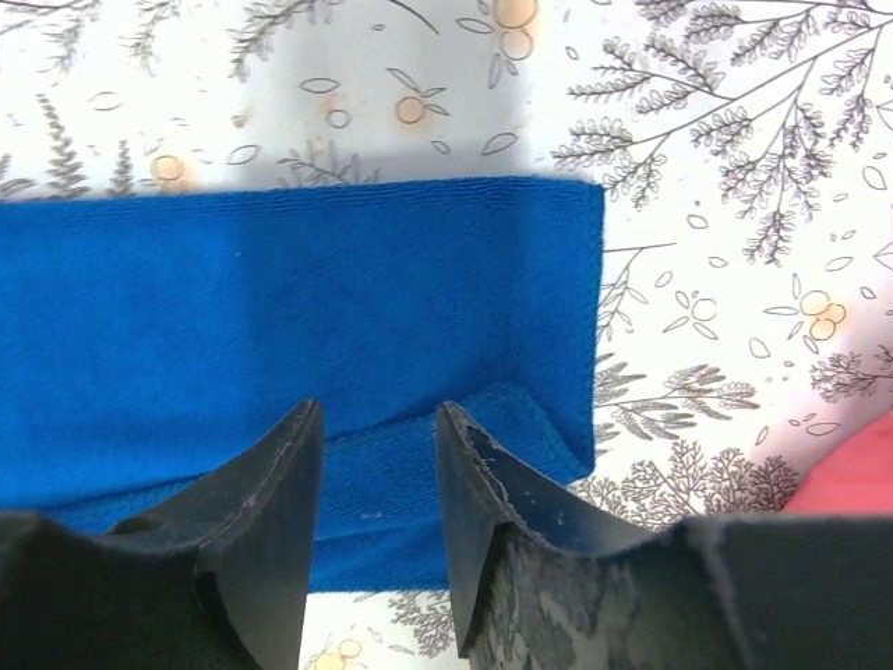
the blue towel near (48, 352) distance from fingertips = 0.12 meters.
